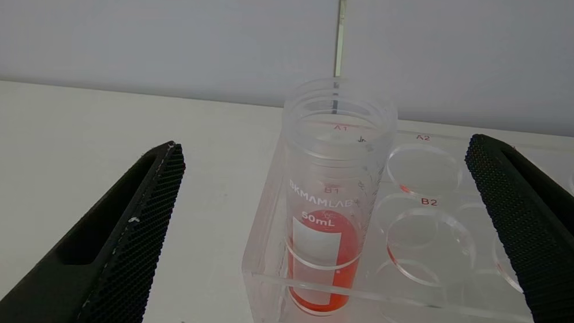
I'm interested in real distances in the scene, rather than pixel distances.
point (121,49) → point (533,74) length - 30 centimetres
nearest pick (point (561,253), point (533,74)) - point (561,253)
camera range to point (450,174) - 23 centimetres
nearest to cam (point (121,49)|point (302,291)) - point (302,291)
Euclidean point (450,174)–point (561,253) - 17 centimetres
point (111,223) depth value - 9 centimetres
